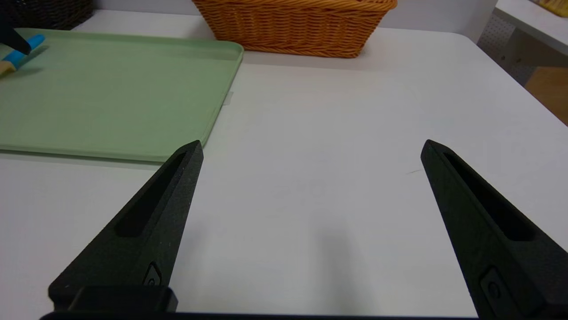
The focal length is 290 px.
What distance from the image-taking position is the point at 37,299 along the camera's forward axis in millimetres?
172

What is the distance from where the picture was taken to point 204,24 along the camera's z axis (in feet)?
1.746

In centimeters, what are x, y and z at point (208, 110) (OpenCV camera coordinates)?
(-8.8, -5.8, 32.4)

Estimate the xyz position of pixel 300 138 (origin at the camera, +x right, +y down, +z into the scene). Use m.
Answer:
(0.014, -0.023, 0.296)

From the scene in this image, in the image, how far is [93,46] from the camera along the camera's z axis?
0.434 meters

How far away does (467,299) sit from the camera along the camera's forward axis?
0.182 meters

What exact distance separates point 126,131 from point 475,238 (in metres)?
0.305

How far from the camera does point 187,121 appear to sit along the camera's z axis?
307mm

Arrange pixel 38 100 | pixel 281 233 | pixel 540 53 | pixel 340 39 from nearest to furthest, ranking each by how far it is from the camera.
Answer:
pixel 281 233 → pixel 38 100 → pixel 340 39 → pixel 540 53

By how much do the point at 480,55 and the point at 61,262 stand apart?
0.610 metres

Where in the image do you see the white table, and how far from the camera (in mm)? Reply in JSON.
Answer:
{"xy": [333, 134], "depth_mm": 303}

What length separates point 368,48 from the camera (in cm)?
48.0

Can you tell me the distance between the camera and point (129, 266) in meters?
0.063

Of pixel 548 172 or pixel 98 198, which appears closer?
pixel 98 198

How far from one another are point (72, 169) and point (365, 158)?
26.6 centimetres

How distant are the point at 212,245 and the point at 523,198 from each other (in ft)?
0.868

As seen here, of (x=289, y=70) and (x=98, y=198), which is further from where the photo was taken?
(x=289, y=70)

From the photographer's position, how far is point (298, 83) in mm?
380
